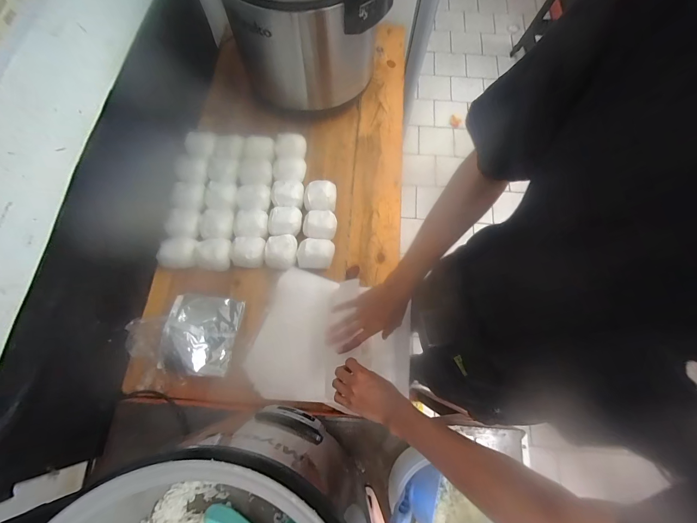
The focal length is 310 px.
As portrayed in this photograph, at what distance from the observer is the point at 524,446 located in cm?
57.7

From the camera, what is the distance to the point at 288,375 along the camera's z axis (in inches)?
25.73

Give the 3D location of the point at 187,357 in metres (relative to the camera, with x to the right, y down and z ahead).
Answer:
(-0.339, 0.202, 0.650)

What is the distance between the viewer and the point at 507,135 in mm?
384

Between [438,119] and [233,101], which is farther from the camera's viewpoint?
[438,119]

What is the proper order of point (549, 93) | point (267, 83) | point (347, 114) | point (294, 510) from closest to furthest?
point (294, 510), point (549, 93), point (267, 83), point (347, 114)

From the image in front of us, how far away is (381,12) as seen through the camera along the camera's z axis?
636mm

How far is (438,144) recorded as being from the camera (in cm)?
162.1

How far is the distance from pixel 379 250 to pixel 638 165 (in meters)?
0.484

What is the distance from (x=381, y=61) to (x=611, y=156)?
0.760 metres

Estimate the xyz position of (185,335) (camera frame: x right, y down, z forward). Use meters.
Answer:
(-0.349, 0.159, 0.659)

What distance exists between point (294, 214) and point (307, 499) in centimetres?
57.6

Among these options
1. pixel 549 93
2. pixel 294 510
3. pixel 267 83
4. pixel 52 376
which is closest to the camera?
pixel 294 510

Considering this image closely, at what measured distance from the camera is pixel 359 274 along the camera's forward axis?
0.736 metres

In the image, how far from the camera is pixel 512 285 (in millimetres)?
439

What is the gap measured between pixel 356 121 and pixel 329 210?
295mm

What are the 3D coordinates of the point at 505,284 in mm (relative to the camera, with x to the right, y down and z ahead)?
(226, 32, 443)

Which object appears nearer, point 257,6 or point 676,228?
point 676,228

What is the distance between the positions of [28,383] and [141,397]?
0.176 metres

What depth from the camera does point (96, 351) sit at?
62.3cm

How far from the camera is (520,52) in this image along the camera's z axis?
1718 millimetres

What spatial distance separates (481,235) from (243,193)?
57.2cm

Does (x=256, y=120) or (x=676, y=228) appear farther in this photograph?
(x=256, y=120)
